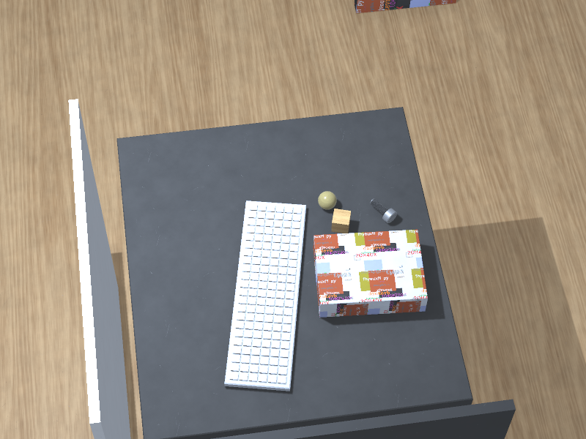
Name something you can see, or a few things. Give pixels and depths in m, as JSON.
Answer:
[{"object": "ball", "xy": [327, 200], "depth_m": 2.726}, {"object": "block", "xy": [340, 221], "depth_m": 2.699}]

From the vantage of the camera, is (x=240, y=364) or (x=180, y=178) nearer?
(x=240, y=364)

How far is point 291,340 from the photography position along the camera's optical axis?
8.437 feet

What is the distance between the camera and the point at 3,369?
3.296 metres

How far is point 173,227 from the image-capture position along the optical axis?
2.729 metres

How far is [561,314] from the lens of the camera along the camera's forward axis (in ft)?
11.155

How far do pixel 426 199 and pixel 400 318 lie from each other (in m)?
1.021

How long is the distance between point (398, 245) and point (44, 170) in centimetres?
136.4

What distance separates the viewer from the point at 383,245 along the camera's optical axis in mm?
2644

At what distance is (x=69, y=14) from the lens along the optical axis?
12.932ft

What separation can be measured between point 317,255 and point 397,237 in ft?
0.566

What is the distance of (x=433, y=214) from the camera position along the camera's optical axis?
3566mm

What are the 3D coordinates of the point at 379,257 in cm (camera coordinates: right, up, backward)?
(17.7, -7.9, -262.8)

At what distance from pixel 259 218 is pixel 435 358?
18.97 inches

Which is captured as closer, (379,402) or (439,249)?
(379,402)

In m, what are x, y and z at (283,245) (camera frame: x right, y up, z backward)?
(-0.019, -0.055, -2.688)

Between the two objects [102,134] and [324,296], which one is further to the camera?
[102,134]

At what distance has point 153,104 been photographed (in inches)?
148.01
